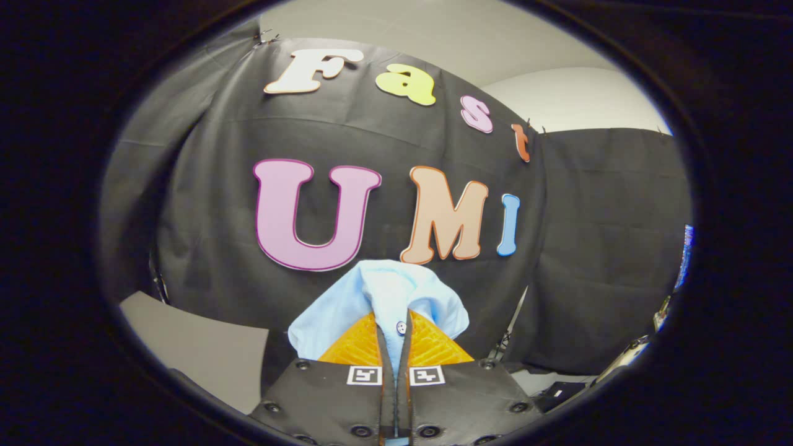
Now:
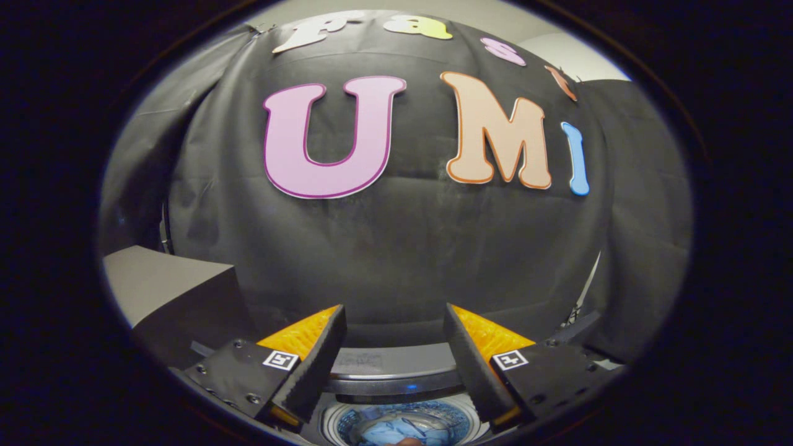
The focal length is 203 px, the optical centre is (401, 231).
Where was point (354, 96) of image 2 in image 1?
[338, 187]
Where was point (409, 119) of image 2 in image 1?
[379, 210]
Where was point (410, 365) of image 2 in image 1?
hidden
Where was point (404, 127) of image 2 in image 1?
[371, 217]
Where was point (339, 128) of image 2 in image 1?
[322, 213]
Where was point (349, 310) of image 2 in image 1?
hidden
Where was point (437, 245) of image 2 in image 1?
hidden
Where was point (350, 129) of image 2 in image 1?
[332, 217]
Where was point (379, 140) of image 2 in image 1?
[354, 228]
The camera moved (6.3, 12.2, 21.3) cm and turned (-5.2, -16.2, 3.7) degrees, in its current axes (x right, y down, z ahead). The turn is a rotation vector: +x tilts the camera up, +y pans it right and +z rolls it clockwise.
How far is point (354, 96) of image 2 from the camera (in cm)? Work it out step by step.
Same point in image 1: (338, 187)
Lens distortion: too large to triangulate
Depth ≈ 29.4 cm
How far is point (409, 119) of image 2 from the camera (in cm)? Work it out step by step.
Same point in image 1: (379, 210)
Lens distortion: too large to triangulate
Depth ≈ 31.7 cm
